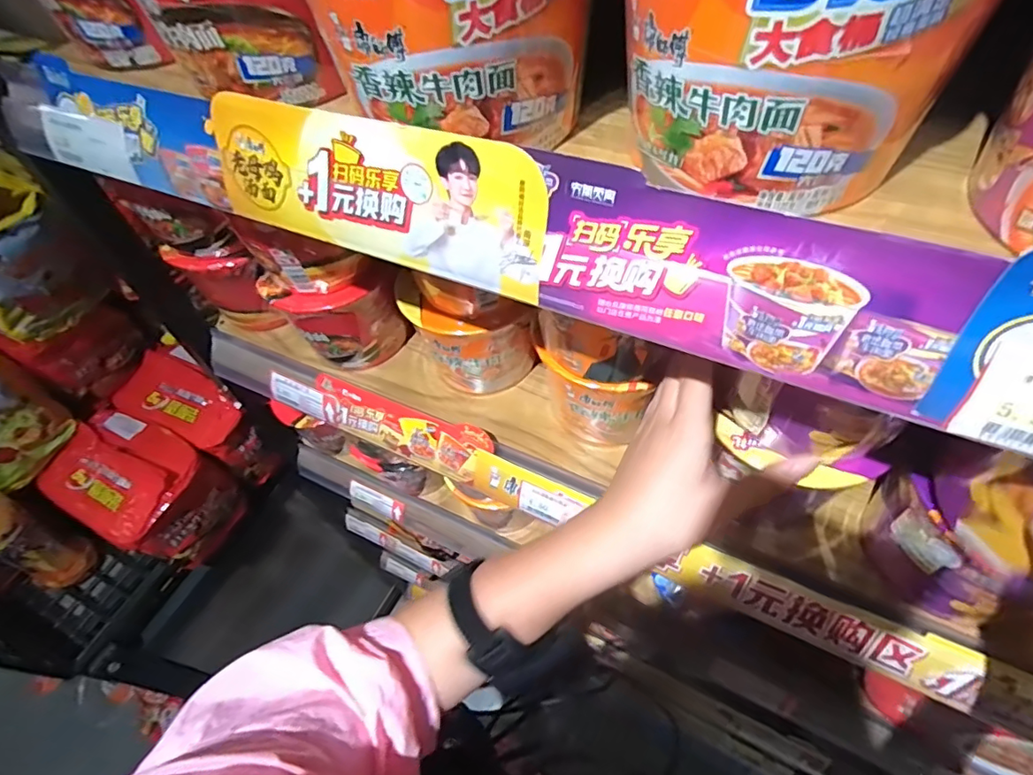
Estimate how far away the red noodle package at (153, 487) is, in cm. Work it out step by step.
Edge pixels: (73, 434), (226, 540)
Physical size ≈ 25.1 cm
Size in the image = √((226 − 73)² + (540 − 434)²) = 186 px
Focal length ≈ 540 px
Depth = focal length × physical size / size in the image = 540 × 25.1 / 186 = 72.9 cm
